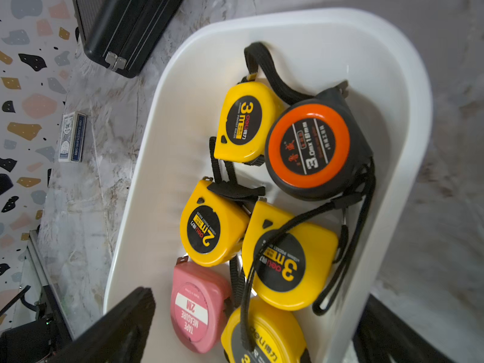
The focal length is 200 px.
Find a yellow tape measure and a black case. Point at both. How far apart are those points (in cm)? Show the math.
Yellow tape measure: pixel (214, 221), depth ≈ 15.1 cm
Black case: pixel (122, 27), depth ≈ 23.8 cm
Offset across the image ≈ 23.1 cm
Depth offset = 23.8 - 15.1 = 8.7 cm
Distance = sqrt(offset across the image^2 + depth offset^2) = sqrt(23.1^2 + 8.7^2) = 24.7 cm
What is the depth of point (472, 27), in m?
0.11
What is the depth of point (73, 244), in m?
0.38
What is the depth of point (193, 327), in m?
0.16
